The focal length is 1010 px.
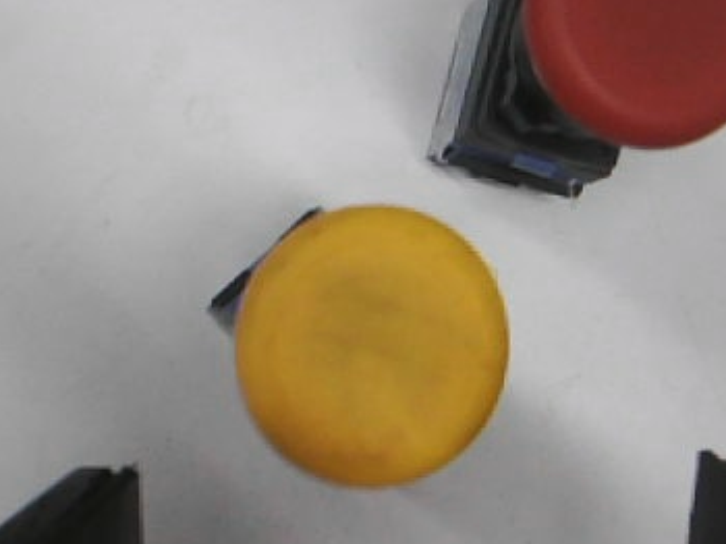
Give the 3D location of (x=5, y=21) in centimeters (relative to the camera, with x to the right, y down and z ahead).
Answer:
(-7.1, -4.9, 20.8)

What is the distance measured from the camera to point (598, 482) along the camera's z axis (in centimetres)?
22.2

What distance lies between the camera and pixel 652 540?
0.732 feet

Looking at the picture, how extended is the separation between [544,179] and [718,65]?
60 mm

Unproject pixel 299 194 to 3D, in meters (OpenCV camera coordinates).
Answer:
(-0.013, -0.016, 0.215)

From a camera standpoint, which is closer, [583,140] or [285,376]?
[285,376]

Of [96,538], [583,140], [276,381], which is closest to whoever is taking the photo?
[96,538]

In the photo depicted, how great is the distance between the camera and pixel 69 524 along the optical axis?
100 millimetres

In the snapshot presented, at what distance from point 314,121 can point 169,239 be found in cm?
3.9

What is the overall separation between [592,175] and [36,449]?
12.2 centimetres

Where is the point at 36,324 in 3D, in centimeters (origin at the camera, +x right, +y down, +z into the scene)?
(-6.5, 1.1, 20.7)

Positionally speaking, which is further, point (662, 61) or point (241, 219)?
point (241, 219)

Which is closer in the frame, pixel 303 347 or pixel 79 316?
pixel 303 347

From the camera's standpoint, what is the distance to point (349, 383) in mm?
139

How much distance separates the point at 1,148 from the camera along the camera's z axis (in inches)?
8.15

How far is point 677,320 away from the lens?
22.6 cm

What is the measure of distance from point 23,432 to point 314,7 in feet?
0.344

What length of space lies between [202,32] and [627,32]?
0.325ft

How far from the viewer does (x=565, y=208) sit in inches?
8.78

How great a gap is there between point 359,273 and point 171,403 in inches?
3.34

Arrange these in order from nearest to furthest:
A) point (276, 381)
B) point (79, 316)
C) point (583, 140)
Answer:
point (276, 381)
point (583, 140)
point (79, 316)

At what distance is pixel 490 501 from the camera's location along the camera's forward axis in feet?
0.717

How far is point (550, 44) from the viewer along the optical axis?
0.145 m
